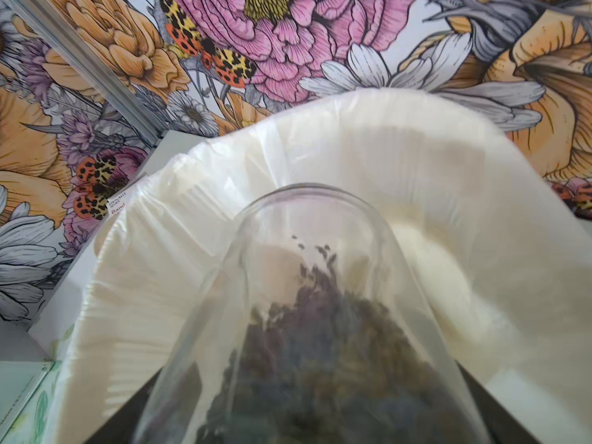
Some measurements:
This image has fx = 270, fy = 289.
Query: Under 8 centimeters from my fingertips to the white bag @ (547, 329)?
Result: No
